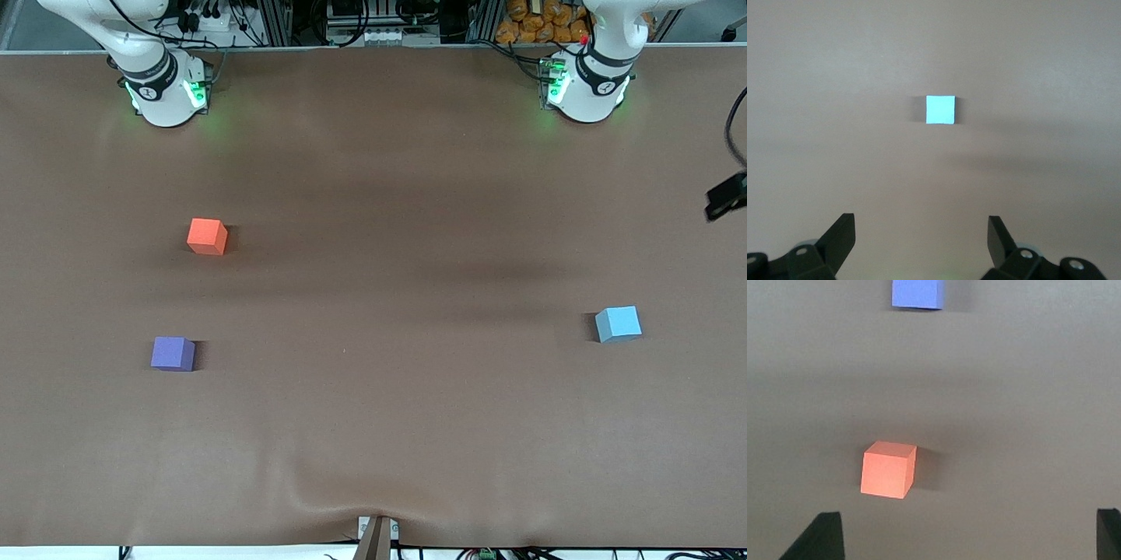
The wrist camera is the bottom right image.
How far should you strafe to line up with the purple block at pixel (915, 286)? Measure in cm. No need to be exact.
left by 10
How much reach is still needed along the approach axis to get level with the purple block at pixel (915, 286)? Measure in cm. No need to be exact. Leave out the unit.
42
